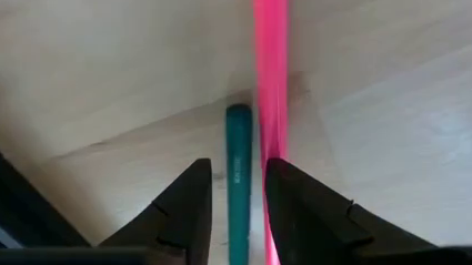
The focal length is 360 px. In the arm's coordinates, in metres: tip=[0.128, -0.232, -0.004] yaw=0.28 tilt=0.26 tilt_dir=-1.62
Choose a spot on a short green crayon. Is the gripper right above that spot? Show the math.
Short green crayon: pixel (239, 190)
Where the gripper would land: (236, 163)
Offset right in the picture: about 0.002 m
Offset up in the picture: about -0.012 m
Picture right, in the arm's axes = (cos(yaw), sin(yaw)) = (cos(0.28), sin(0.28)) = (0.961, 0.276)
Picture up, in the arm's axes = (-sin(yaw), cos(yaw)) = (-0.276, 0.961)
Move = offset right * picture right + offset up * picture up = 0.002 * (0.961, 0.276) + (-0.012) * (-0.276, 0.961) = (0.005, -0.011) m
Goal = tip + move = (0.128, -0.232) + (0.005, -0.011) = (0.133, -0.243) m
Distance to move = sqrt(0.005^2 + (-0.011)^2) = 0.012 m
Lined up (within 0.02 m)? 0.012 < 0.02, so yes
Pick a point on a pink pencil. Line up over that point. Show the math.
Pink pencil: pixel (267, 78)
Where the gripper would land: (236, 163)
Offset right in the picture: about 0.007 m
Offset up in the picture: about 0.030 m
Picture right, in the arm's axes = (cos(yaw), sin(yaw)) = (cos(0.28), sin(0.28)) = (0.961, 0.276)
Picture up, in the arm's axes = (-sin(yaw), cos(yaw)) = (-0.276, 0.961)
Move = offset right * picture right + offset up * picture up = 0.007 * (0.961, 0.276) + 0.030 * (-0.276, 0.961) = (-0.002, 0.031) m
Goal = tip + move = (0.128, -0.232) + (-0.002, 0.031) = (0.126, -0.201) m
Distance to move = sqrt((-0.002)^2 + 0.031^2) = 0.031 m
Lined up to begin with (within 0.02 m)? 0.031 >= 0.02, so no
